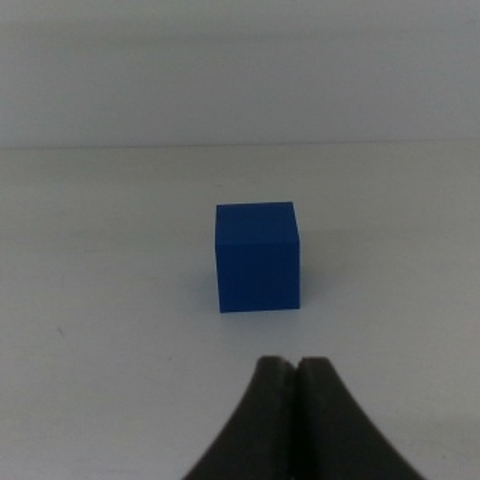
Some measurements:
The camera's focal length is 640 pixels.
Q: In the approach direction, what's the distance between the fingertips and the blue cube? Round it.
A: 25cm
